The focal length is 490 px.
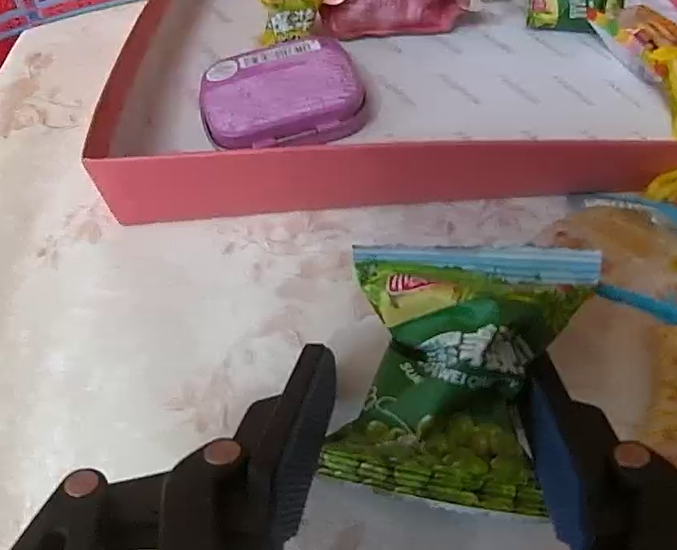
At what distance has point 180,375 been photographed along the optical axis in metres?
0.13

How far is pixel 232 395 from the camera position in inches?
5.12

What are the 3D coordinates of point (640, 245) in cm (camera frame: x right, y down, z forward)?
(8.8, -0.7, 12.3)

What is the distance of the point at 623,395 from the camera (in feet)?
0.40

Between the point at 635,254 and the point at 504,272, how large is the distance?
5.6 cm

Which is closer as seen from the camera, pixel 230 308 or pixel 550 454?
pixel 550 454

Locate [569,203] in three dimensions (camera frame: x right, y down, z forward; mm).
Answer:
(79, -24, 153)

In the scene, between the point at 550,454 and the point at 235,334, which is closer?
the point at 550,454

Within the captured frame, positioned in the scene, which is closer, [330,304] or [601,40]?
[330,304]

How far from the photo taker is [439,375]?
0.306ft

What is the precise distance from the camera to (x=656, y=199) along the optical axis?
140 mm

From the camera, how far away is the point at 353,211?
0.515 ft

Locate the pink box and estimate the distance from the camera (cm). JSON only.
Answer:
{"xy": [362, 168], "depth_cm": 13.8}

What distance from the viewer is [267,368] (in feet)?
0.44

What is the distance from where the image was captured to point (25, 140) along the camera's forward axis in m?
0.19

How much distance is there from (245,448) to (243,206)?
0.295 ft

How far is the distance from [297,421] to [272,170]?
2.97 inches

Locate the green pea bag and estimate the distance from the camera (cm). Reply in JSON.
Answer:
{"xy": [466, 366], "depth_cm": 9.2}

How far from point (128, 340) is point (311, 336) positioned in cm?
5.7
